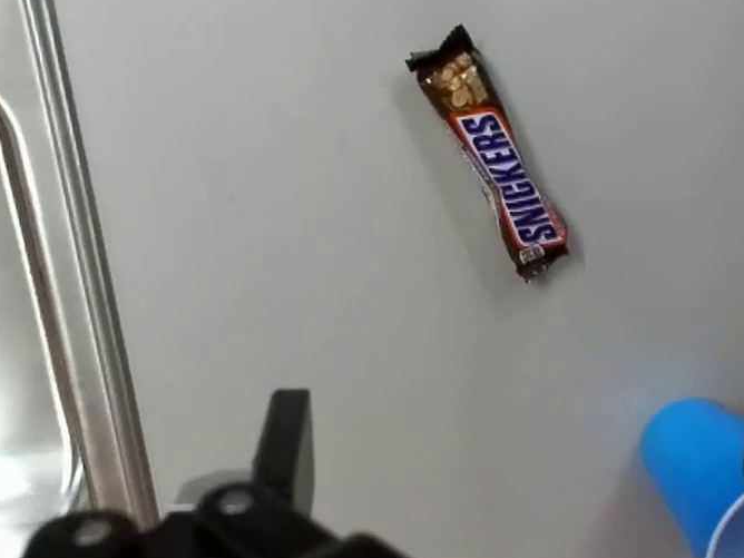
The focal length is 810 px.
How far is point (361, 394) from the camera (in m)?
0.460
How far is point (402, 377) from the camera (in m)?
0.459
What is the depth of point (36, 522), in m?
0.525
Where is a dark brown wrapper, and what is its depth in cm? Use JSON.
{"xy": [446, 68], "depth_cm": 39.0}
